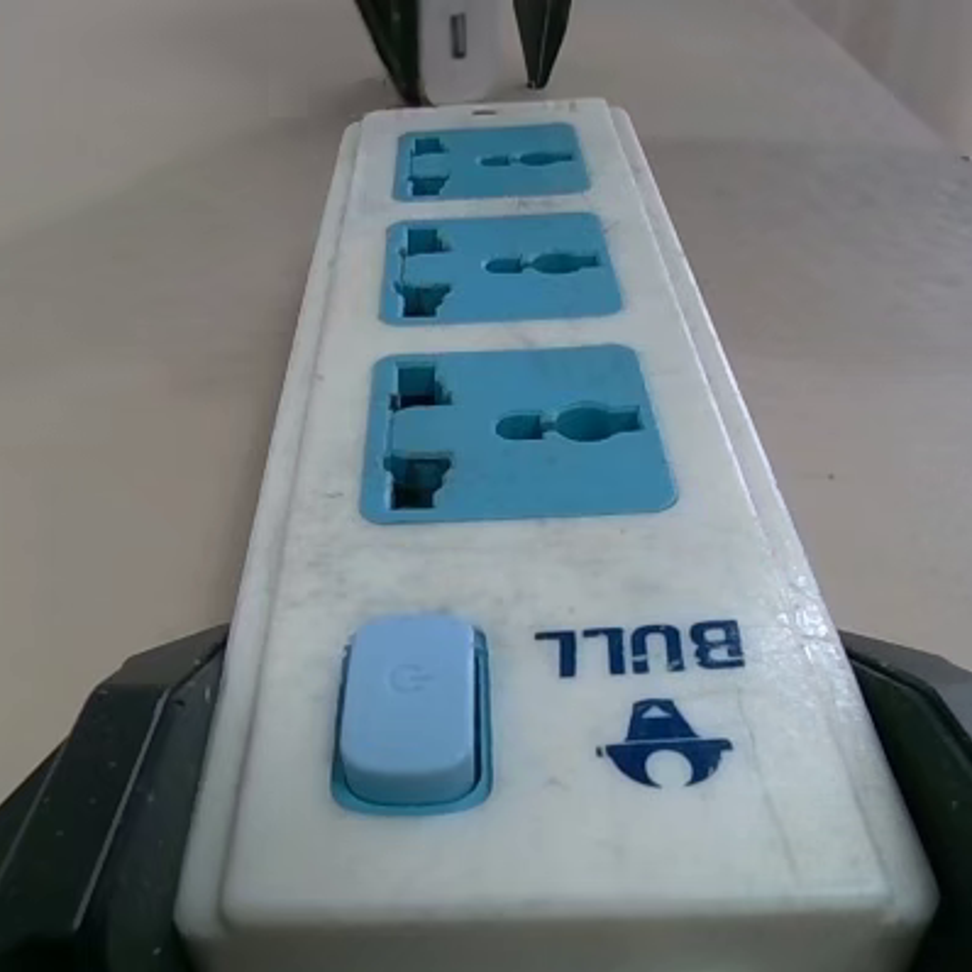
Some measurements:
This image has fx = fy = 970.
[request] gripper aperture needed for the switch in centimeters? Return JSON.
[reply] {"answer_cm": 1.1}
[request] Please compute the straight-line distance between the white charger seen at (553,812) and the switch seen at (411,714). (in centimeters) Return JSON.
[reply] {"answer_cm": 1.3}
